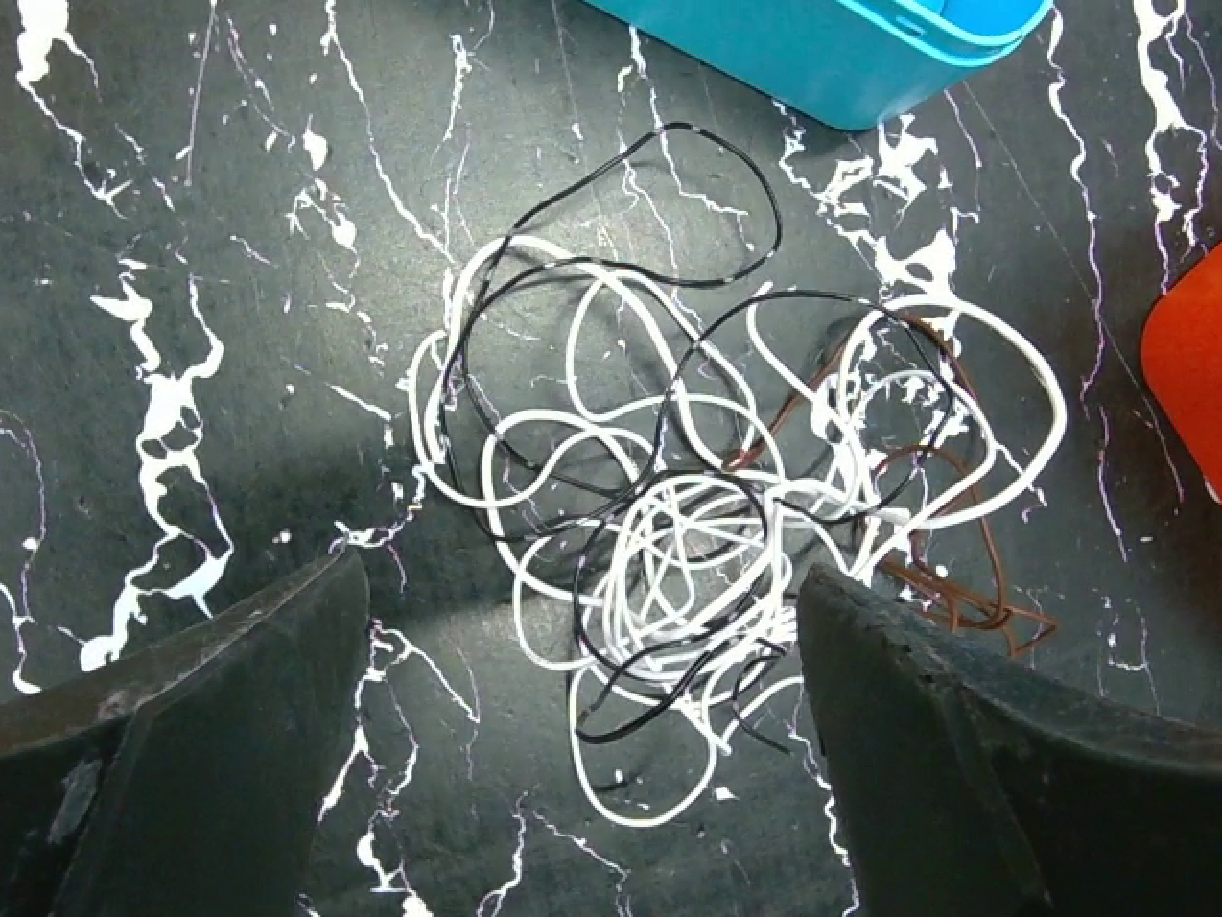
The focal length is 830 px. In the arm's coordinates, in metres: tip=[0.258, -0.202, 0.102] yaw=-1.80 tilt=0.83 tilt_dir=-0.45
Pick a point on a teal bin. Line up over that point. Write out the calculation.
Teal bin: at (854, 58)
Going straight down, the gripper lands at: (508, 509)
Offset right in the picture ≈ 0.082 m
Offset up in the picture ≈ 0.117 m
Picture right, in the arm's axes = (cos(yaw), sin(yaw)) = (cos(-1.80), sin(-1.80)) = (-0.227, -0.974)
Picture up, in the arm's axes = (-sin(yaw), cos(yaw)) = (0.974, -0.227)
Move = offset right × picture right + offset up × picture up = 0.082 × (-0.227, -0.974) + 0.117 × (0.974, -0.227) = (0.095, -0.106) m
New position = tip + move = (0.258, -0.202) + (0.095, -0.106) = (0.353, -0.308) m
Distance to move = √(0.095² + (-0.106)²) = 0.142 m
Lined up before the move (within 0.02 m)? 0.142 ≥ 0.02, so no
